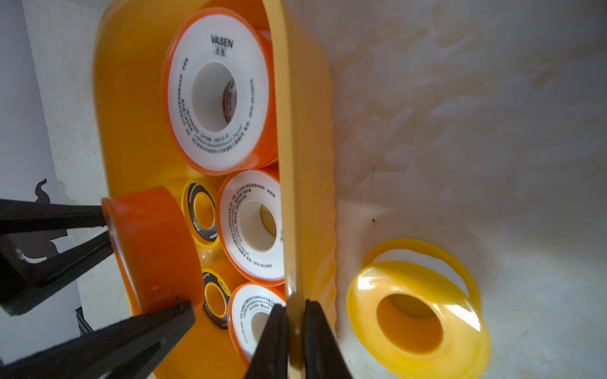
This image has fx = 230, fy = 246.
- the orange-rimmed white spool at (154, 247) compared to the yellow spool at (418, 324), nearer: orange-rimmed white spool
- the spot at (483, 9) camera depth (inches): 3.7
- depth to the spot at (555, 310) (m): 0.099
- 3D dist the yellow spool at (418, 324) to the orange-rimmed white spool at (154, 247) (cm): 13.7
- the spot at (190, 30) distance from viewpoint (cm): 11.6
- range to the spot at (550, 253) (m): 0.096
